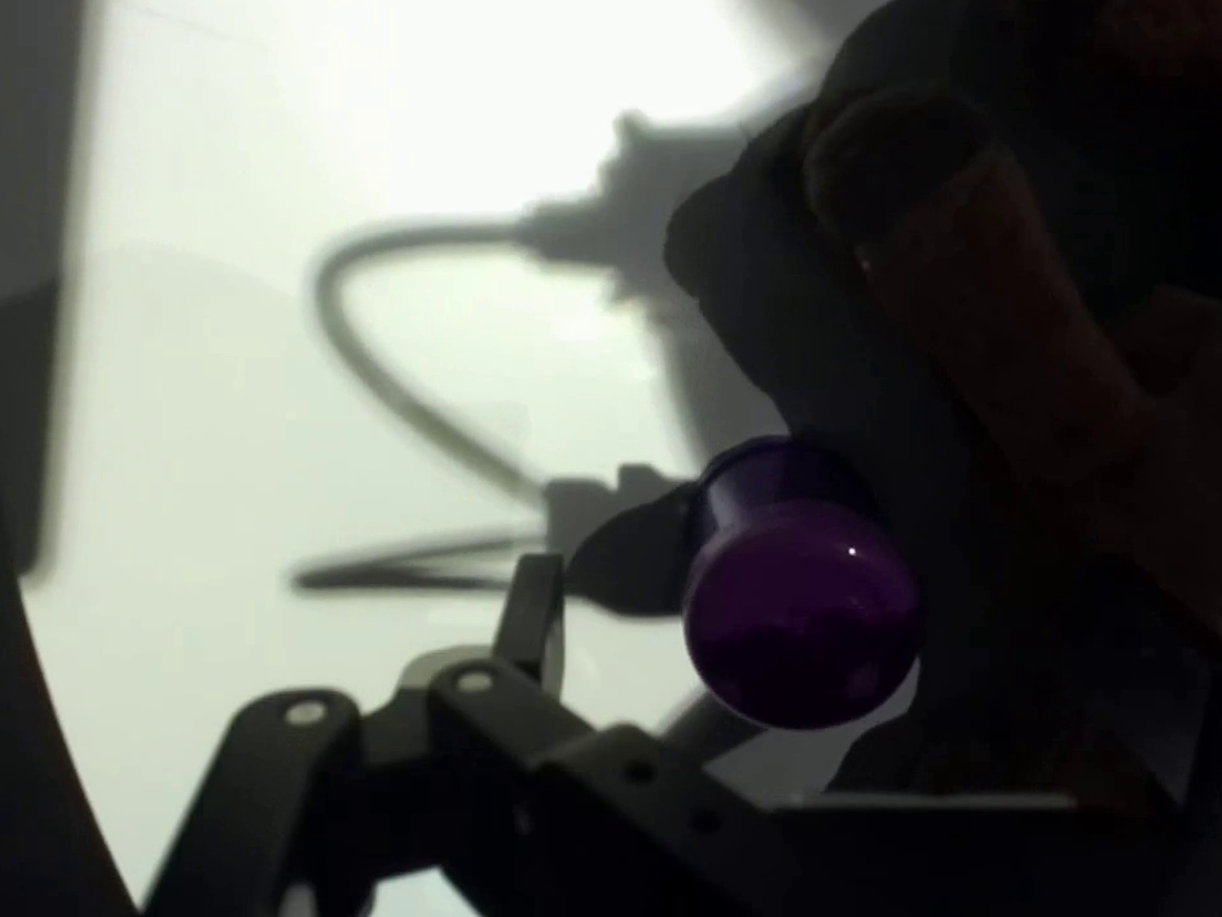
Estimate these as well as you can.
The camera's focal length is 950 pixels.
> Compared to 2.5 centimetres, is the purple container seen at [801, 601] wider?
yes
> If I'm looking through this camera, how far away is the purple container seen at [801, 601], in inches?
Its depth is about 6.9 inches.
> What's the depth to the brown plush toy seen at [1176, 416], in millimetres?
170 millimetres from the camera.
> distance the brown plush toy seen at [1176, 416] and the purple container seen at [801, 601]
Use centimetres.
They're about 7.5 centimetres apart.
